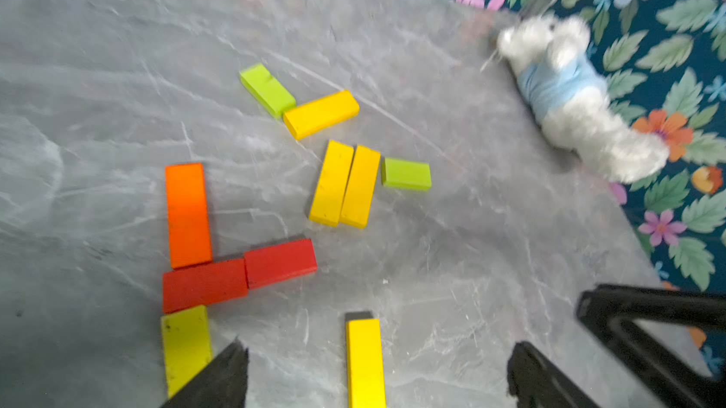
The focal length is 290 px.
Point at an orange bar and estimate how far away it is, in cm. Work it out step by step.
Location: (188, 215)
Edges: (183, 164), (192, 266)
Apparent size = √((192 − 183)² + (266 − 164)²) = 102 px
Actual size ≈ 8.9 cm
Depth = focal length × actual size ÷ apparent size = 290 × 8.9 ÷ 102 = 25.3 cm
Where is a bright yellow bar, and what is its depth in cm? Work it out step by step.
Location: (365, 379)
Edges: (346, 381), (384, 379)
Apparent size = √((384 − 346)² + (381 − 379)²) = 38 px
Actual size ≈ 3.3 cm
Depth = focal length × actual size ÷ apparent size = 290 × 3.3 ÷ 38 = 25.2 cm
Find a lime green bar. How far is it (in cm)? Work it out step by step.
Location: (406, 174)
Edges: (382, 171), (431, 177)
Apparent size = √((431 − 382)² + (177 − 171)²) = 49 px
Actual size ≈ 6.4 cm
Depth = focal length × actual size ÷ apparent size = 290 × 6.4 ÷ 49 = 37.9 cm
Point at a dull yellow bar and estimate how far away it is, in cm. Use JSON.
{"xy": [186, 347], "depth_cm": 21.7}
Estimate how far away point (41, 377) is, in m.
0.196
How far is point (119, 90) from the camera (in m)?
0.289
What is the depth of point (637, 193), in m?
0.561
